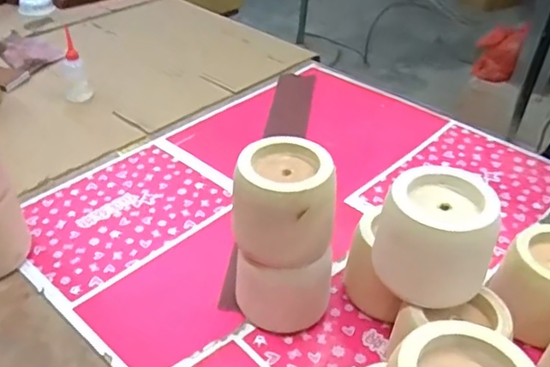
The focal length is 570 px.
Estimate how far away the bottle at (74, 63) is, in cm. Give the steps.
Edges: (63, 28), (90, 98)
Real size ~ 18.2 cm
Apparent size = sqrt((90 - 63)**2 + (98 - 28)**2) = 75 px
Depth = focal length * real size / apparent size = 570 * 18.2 / 75 = 138.3 cm
